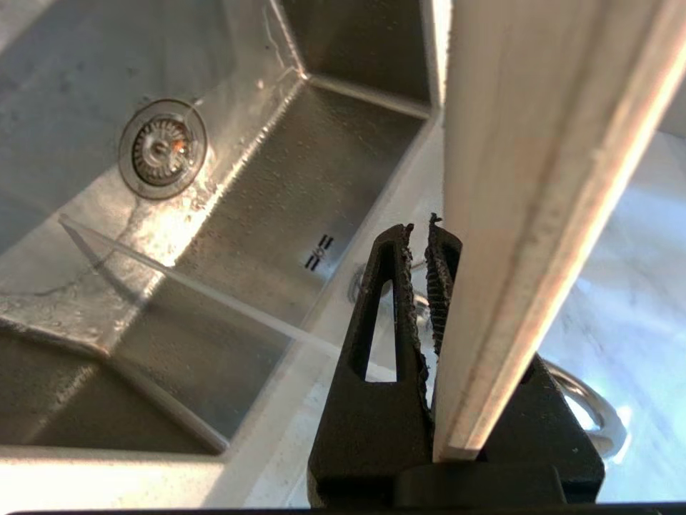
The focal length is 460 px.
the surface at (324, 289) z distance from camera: 534 millimeters
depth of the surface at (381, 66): 580 millimeters
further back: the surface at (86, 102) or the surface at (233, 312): the surface at (233, 312)
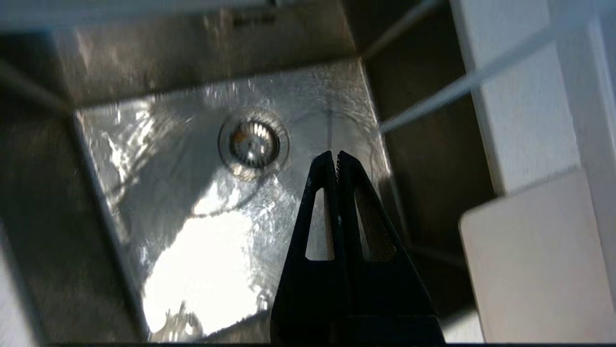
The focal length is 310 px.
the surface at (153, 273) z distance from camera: 452 millimeters
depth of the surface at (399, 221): 595 millimeters
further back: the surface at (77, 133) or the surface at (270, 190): the surface at (270, 190)
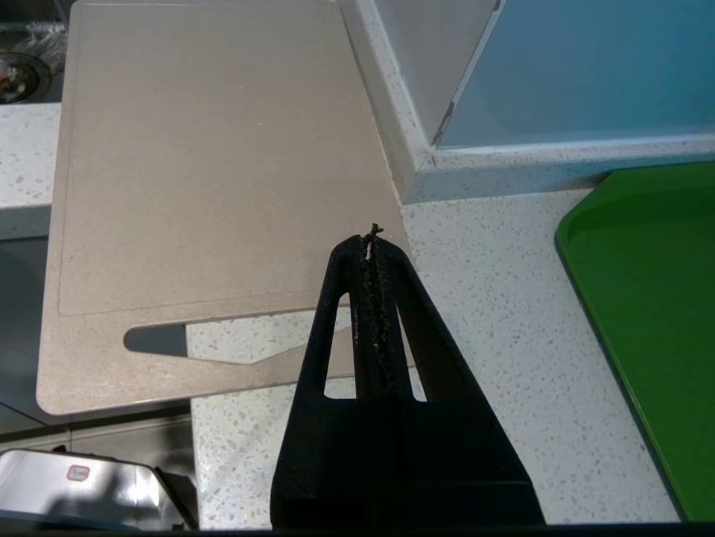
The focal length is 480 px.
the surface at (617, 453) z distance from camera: 319 millimeters
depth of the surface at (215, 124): 369 millimeters
